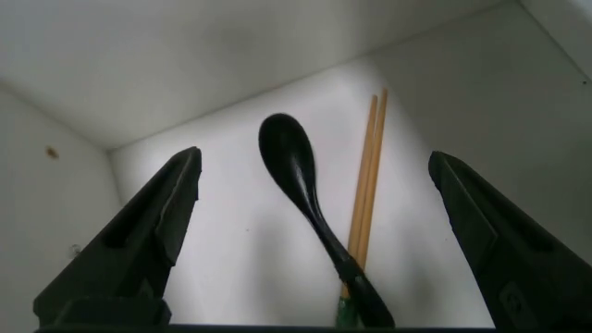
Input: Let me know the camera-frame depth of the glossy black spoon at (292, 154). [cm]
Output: 24.8 cm.
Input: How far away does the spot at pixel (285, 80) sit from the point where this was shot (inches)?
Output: 10.8 in.
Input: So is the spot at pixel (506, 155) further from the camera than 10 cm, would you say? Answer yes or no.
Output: Yes.
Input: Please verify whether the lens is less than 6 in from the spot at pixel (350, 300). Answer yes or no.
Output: No.
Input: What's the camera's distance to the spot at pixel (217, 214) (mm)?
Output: 251 mm.
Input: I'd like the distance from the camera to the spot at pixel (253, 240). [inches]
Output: 9.5 in.
